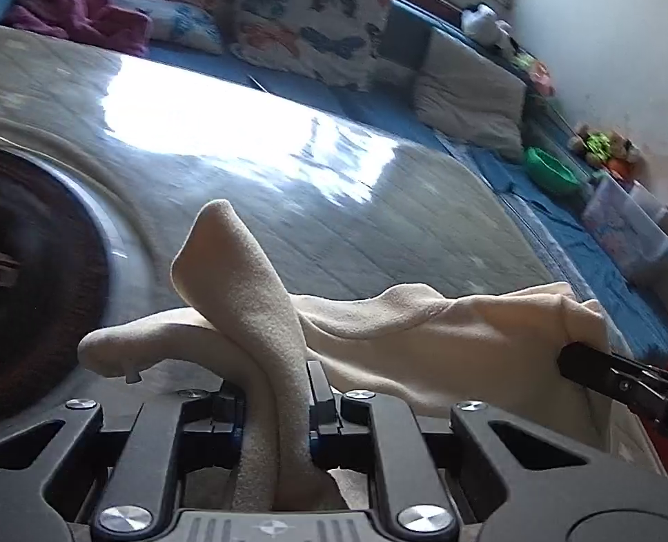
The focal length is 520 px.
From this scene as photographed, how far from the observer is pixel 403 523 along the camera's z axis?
0.064m

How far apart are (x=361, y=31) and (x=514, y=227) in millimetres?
1401

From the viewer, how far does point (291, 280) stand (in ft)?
1.131

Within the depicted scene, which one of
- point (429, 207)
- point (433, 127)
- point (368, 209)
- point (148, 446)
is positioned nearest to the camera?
point (148, 446)

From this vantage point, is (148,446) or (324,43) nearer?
(148,446)

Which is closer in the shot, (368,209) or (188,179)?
(188,179)

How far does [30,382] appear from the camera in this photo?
0.205 metres

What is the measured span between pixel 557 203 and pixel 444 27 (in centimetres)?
87.5

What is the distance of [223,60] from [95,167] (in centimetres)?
128.3

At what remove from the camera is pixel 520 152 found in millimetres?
2109

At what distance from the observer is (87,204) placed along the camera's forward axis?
30.4 centimetres

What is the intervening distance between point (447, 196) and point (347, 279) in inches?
10.52

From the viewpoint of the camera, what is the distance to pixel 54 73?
0.394 metres

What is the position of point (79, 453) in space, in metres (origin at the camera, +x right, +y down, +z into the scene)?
(-0.042, 0.031, 0.074)

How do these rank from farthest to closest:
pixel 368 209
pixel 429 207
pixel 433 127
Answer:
1. pixel 433 127
2. pixel 429 207
3. pixel 368 209

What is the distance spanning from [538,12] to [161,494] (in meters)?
3.130

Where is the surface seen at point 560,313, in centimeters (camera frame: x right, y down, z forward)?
(11.0, 2.1, 23.2)

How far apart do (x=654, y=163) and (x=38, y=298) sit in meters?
2.361

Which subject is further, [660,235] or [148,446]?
[660,235]

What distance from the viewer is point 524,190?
6.101ft

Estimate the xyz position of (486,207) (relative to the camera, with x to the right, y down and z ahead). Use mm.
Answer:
(196, -79, 635)

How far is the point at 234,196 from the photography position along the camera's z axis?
38.6 cm

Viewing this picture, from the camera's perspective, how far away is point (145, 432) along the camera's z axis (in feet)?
0.268
